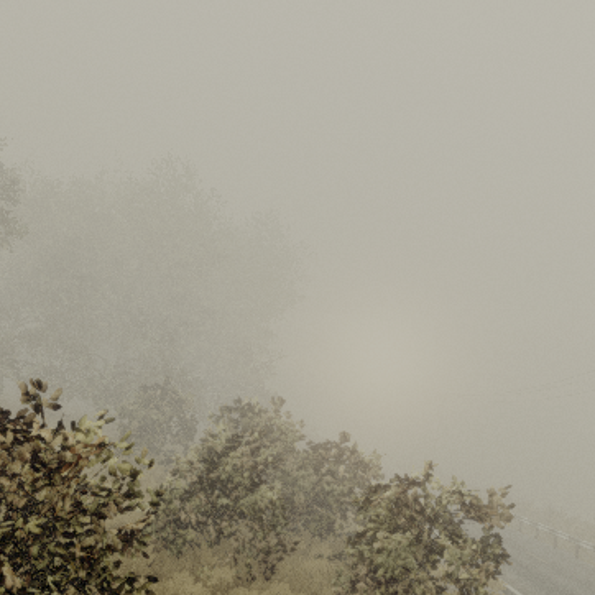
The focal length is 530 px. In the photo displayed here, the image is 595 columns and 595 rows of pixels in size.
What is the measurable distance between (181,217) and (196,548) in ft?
85.1

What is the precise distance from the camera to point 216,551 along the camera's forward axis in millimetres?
10818

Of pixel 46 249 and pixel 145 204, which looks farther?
pixel 145 204

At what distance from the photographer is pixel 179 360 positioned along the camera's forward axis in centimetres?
3258

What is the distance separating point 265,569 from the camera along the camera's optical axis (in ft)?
30.6

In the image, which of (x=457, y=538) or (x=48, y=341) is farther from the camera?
(x=48, y=341)

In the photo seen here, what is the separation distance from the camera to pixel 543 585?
14925 mm

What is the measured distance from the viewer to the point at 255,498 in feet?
31.1

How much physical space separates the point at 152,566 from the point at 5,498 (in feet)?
15.5

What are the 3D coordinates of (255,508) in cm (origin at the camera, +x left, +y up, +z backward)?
(80, -400, -948)

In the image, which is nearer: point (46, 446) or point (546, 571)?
point (46, 446)

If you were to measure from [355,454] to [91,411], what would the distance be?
35.0 metres

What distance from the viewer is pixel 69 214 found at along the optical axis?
30.6 m

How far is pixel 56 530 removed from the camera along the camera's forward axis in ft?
15.0

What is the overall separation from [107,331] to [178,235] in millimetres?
8656

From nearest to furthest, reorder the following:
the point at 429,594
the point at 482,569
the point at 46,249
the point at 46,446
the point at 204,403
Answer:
the point at 46,446 → the point at 429,594 → the point at 482,569 → the point at 46,249 → the point at 204,403

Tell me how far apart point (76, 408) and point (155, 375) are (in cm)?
1812

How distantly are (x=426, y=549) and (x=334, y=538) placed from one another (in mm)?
4519

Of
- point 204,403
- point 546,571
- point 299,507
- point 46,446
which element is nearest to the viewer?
point 46,446

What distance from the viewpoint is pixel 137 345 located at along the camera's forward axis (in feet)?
97.0
